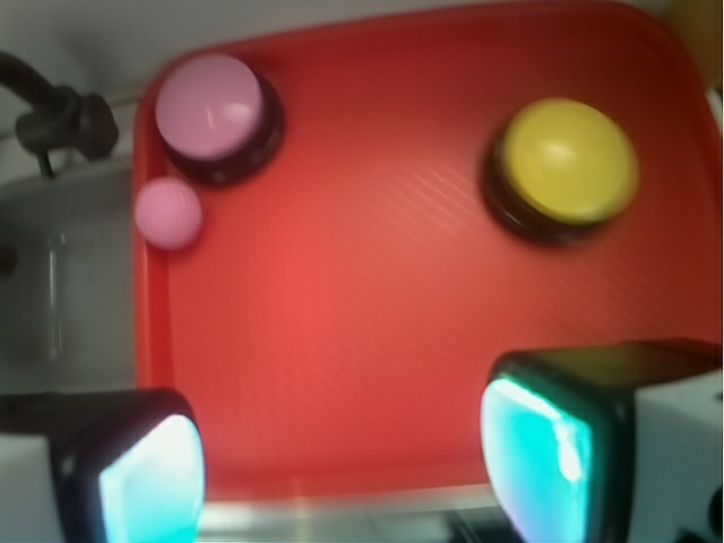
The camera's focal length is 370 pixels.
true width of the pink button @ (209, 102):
69 mm.
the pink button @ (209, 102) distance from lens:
229 mm.
